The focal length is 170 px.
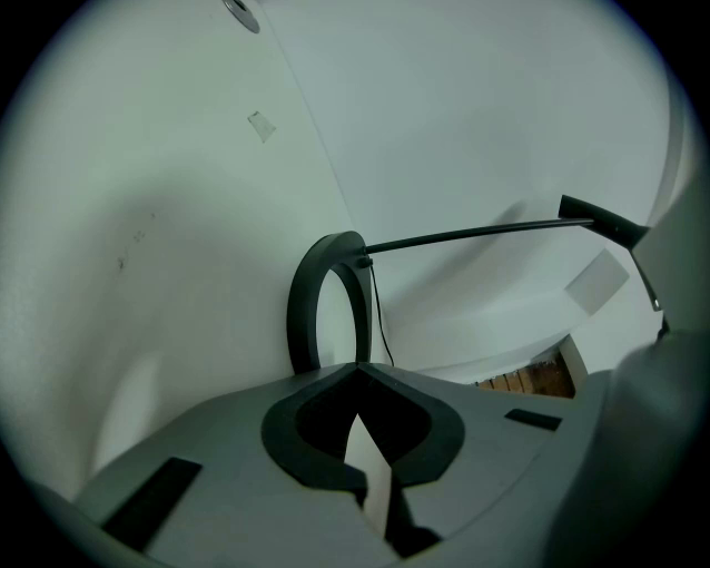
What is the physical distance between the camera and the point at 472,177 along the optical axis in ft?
0.67

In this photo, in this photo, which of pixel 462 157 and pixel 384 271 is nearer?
pixel 462 157

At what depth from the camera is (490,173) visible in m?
0.19

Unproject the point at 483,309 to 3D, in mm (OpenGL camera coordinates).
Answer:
(373, -73, -416)

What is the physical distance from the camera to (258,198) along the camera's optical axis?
7.9cm

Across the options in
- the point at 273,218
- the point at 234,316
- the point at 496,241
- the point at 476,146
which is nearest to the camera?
the point at 234,316

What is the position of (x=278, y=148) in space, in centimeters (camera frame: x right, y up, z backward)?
(-5.6, 9.9, -9.7)

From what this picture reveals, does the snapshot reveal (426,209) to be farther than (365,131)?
Yes

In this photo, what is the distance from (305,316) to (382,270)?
0.879 feet

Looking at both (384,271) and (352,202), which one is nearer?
(352,202)

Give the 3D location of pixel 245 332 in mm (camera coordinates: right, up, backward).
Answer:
(-49, -22, -66)

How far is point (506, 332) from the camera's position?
362 millimetres

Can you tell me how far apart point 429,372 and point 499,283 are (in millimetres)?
295

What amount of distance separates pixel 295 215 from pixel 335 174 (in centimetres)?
15.3

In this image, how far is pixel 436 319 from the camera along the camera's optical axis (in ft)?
1.48

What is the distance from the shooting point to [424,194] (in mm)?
233

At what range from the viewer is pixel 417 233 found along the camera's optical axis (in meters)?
0.28

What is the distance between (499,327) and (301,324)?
53.1 cm

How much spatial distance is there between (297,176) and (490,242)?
0.36m

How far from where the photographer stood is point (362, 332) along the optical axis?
0.19 metres

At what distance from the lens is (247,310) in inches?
2.72

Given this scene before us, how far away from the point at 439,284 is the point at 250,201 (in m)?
0.38

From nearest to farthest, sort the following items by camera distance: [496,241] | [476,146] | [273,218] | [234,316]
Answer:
1. [234,316]
2. [273,218]
3. [476,146]
4. [496,241]
